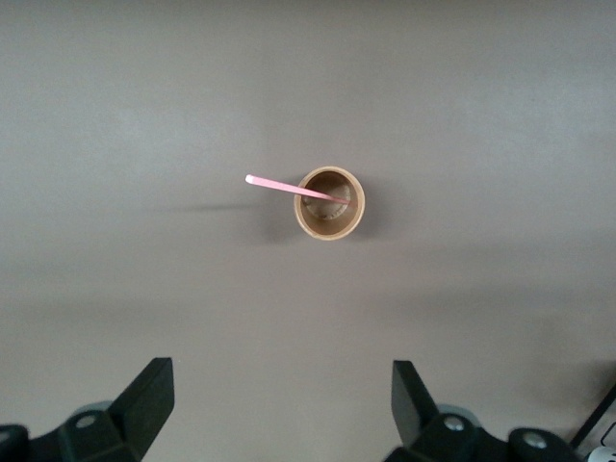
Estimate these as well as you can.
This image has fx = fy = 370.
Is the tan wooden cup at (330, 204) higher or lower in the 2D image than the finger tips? Higher
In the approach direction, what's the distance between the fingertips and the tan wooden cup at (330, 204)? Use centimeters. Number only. 37.4
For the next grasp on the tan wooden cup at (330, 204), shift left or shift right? right
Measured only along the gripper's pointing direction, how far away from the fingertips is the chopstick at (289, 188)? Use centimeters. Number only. 26.7
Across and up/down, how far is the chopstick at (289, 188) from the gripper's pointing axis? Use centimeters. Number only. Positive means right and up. [-1.1, 7.9]
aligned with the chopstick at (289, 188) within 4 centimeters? No
